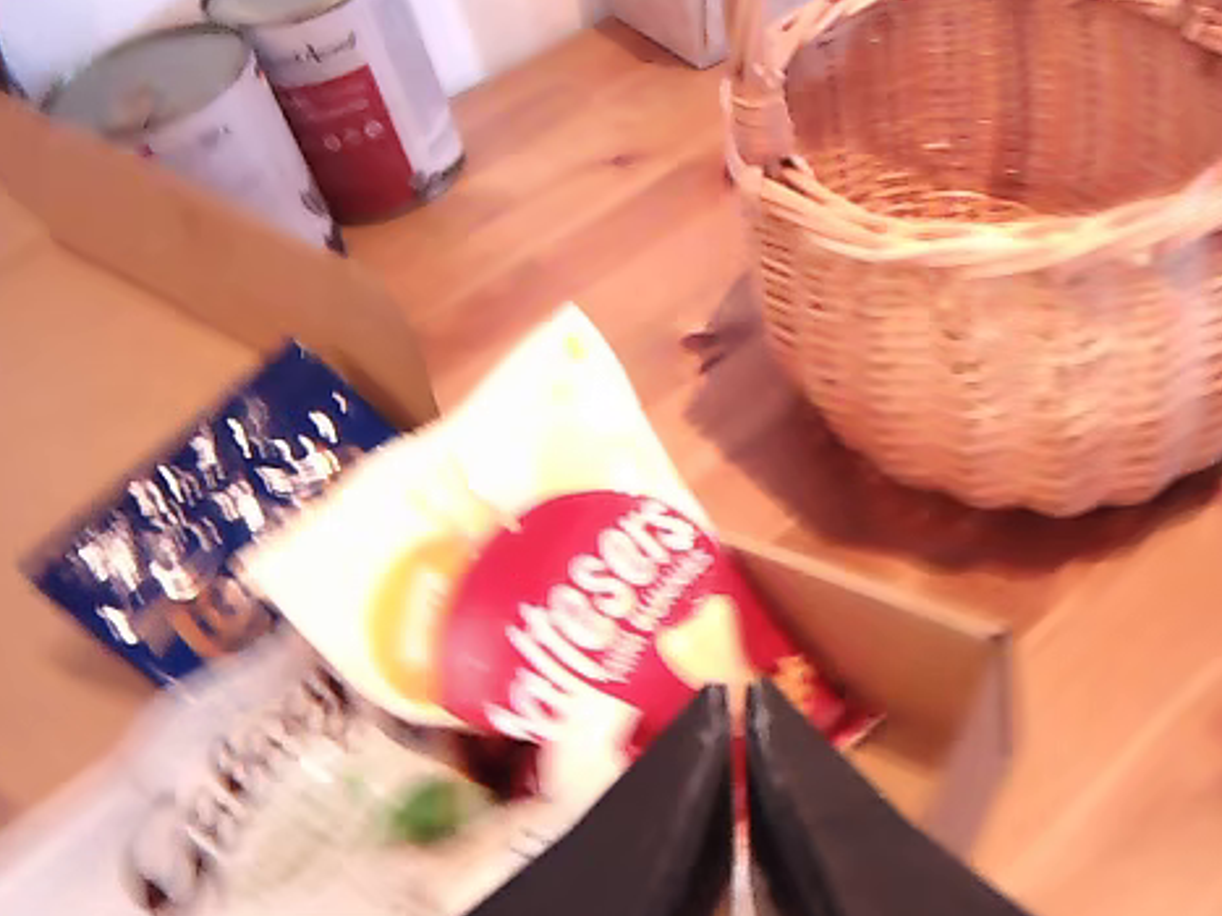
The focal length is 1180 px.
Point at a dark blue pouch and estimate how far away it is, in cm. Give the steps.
Location: (210, 506)
Edge pixels: (91, 637), (370, 404)
Size in the image = sqrt((370 - 91)**2 + (637 - 404)**2) = 363 px
Physical size ~ 10.7 cm
Depth = focal length * physical size / size in the image = 1180 * 10.7 / 363 = 34.8 cm
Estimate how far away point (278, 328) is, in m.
0.415
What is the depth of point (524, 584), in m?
0.346
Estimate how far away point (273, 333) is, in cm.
41.8
